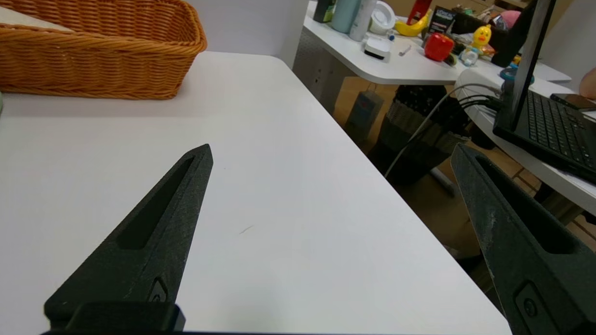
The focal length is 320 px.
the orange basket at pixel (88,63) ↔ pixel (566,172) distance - 69 cm.
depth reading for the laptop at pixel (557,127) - 59 cm.
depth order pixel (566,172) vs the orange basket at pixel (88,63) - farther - Pixel (566,172).
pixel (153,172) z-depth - 32 cm.
